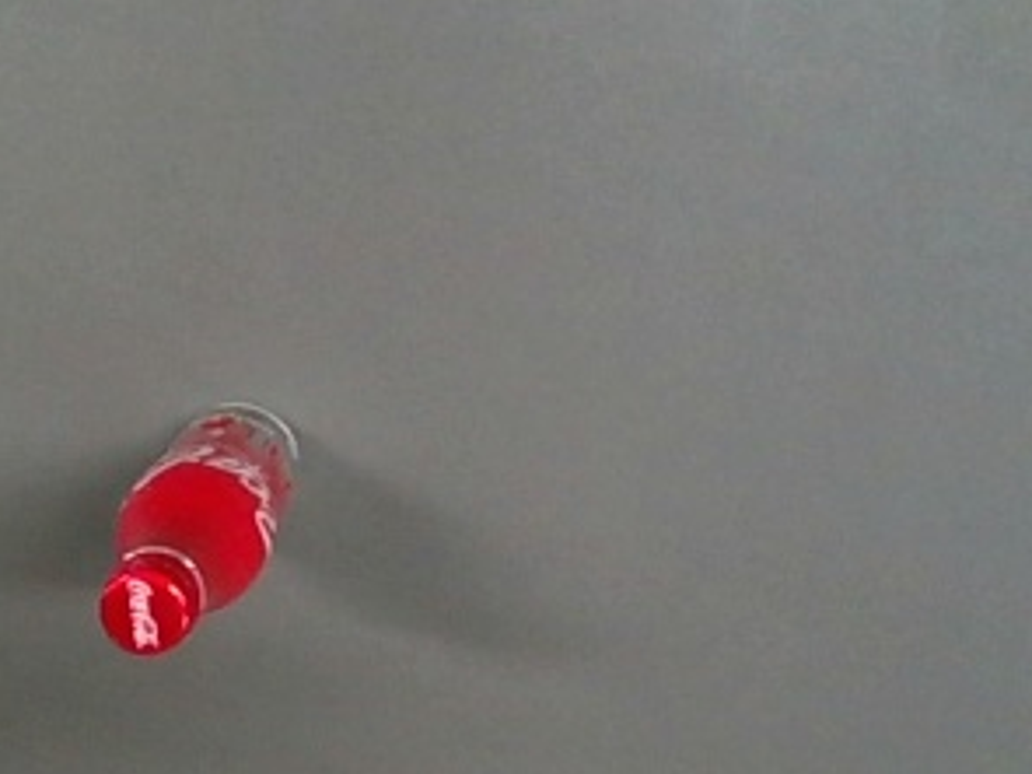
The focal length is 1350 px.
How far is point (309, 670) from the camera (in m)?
0.59
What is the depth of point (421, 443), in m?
0.57
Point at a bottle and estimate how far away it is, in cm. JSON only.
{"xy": [201, 516], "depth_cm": 43.3}
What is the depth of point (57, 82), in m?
0.54
